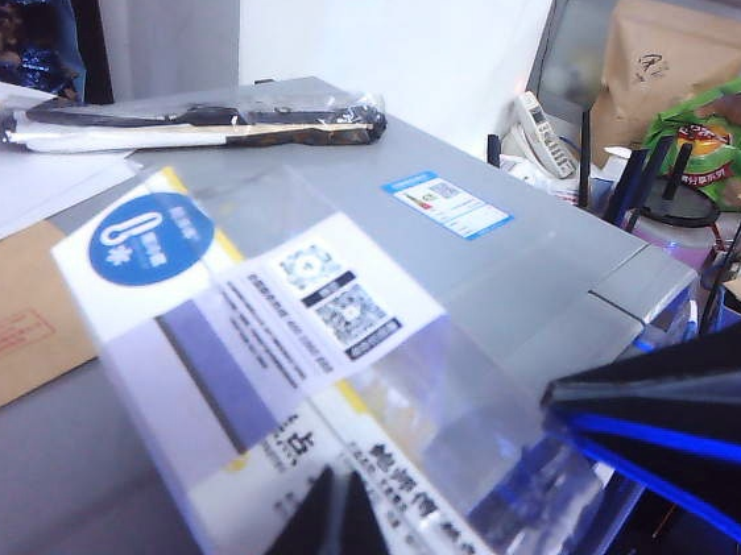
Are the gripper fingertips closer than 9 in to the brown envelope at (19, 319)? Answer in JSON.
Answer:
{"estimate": true}
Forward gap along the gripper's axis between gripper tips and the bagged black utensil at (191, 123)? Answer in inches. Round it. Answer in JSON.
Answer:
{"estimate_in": 10}
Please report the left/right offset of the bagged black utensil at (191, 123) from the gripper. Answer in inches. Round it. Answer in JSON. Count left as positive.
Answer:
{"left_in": 4}
